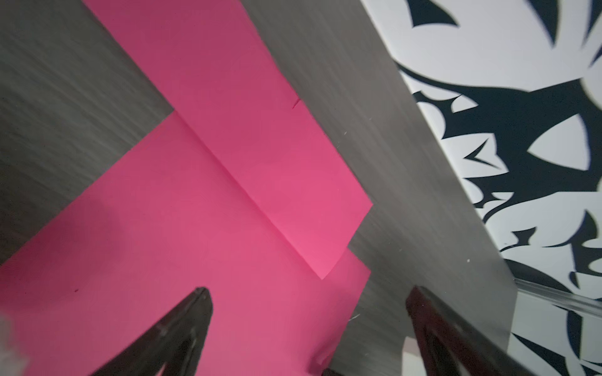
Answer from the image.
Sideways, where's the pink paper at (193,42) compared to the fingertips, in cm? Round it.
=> That's 10 centimetres left.
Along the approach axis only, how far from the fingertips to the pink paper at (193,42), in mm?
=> The pink paper at (193,42) is 149 millimetres ahead.
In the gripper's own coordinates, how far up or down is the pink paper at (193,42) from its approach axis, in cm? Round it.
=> Move the gripper 11 centimetres up.
